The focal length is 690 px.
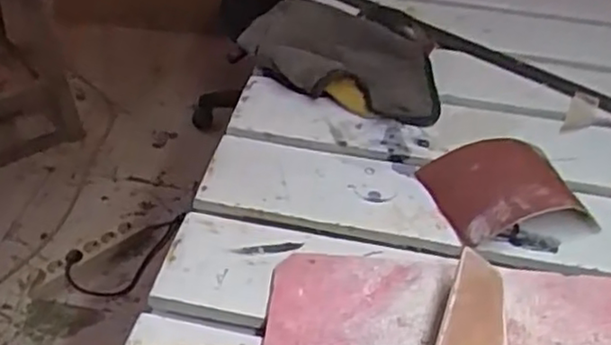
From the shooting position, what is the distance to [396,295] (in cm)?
50.6

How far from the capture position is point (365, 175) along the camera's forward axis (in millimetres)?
615

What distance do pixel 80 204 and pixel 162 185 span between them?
0.706 feet

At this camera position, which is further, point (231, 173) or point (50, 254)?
point (50, 254)

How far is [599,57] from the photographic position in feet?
2.587

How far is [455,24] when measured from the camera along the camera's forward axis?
0.778 metres

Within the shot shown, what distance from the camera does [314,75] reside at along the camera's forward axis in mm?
697

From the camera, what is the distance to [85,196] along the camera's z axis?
1786 millimetres

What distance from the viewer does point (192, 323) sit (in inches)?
19.60

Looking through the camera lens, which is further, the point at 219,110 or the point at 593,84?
the point at 219,110

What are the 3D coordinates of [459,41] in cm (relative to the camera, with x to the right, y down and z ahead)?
(17.0, -14.4, 76.3)

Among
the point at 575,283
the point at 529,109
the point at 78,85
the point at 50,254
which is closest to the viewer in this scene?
the point at 575,283

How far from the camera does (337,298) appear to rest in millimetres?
499

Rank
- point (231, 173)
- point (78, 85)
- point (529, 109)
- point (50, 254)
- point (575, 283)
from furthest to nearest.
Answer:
1. point (78, 85)
2. point (50, 254)
3. point (529, 109)
4. point (231, 173)
5. point (575, 283)

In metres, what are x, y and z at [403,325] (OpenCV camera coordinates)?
(0.069, 0.107, 0.488)

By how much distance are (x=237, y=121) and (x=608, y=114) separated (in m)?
0.365

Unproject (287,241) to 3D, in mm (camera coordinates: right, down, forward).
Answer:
(-14, 55, 555)

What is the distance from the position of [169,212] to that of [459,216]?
115.1 centimetres

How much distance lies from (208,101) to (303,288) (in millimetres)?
1435

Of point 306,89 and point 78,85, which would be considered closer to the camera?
point 306,89

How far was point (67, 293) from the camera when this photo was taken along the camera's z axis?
146.8 centimetres

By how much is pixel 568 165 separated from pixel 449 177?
11.9 centimetres

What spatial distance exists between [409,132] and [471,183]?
0.292 ft
